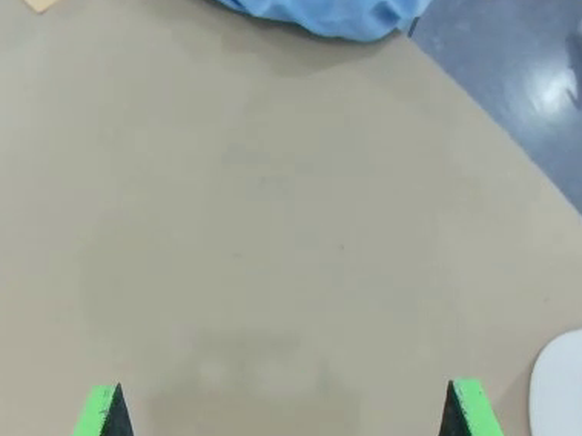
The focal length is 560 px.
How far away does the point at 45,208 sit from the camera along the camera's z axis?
451mm

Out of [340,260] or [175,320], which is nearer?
[175,320]

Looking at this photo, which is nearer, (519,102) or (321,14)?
(321,14)

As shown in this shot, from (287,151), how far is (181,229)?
4.54 inches

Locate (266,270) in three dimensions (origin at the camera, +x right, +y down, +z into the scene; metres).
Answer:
(-0.020, 0.043, 0.457)

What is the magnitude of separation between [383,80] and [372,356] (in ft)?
0.848

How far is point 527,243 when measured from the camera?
1.610 feet

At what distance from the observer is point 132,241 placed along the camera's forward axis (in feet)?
1.481

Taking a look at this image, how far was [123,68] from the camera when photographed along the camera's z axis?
0.496 m

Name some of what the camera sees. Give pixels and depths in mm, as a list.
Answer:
- bare tabletop (186, 241): 456 mm

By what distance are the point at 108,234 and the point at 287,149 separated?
17.1 centimetres

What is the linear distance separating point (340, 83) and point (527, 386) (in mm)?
327

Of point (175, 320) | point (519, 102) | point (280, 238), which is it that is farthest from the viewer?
point (519, 102)

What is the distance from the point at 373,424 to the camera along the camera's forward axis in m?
0.430

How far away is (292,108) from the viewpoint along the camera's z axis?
50.2 centimetres

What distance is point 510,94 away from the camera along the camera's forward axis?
5.294 ft

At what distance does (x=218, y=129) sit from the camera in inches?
19.20

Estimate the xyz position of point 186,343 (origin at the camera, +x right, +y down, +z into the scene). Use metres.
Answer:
(-0.084, 0.100, 0.433)
